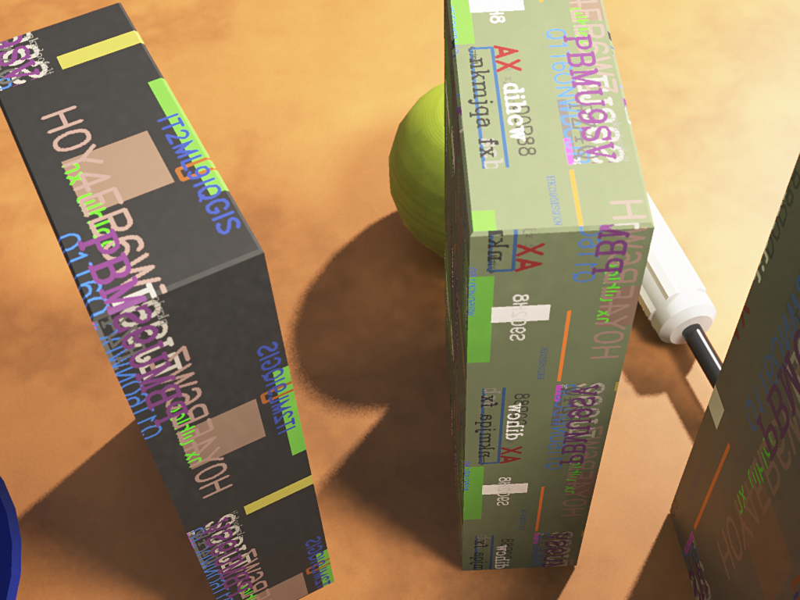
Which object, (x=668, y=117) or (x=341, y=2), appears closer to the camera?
(x=668, y=117)

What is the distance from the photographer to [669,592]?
36.8cm

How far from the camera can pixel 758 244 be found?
456mm

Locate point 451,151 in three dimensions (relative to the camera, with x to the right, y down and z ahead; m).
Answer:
(0.014, -0.041, 0.299)

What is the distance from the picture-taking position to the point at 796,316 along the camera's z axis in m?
0.26

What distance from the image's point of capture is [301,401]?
418 millimetres

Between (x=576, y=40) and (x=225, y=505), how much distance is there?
0.506ft

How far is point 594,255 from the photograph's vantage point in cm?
23.9

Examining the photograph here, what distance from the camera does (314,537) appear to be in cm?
34.1

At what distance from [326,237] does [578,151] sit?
0.765 ft

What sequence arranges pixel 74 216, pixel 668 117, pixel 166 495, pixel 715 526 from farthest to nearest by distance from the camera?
pixel 668 117
pixel 166 495
pixel 715 526
pixel 74 216

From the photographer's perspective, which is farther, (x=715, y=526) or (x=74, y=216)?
(x=715, y=526)

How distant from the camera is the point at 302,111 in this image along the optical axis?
1.684ft

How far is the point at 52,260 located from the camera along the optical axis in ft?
1.52

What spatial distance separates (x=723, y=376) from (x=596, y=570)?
9.7cm

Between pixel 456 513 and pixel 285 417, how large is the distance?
12.5 cm

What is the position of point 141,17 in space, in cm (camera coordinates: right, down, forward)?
(-13.2, -14.4, 55.9)
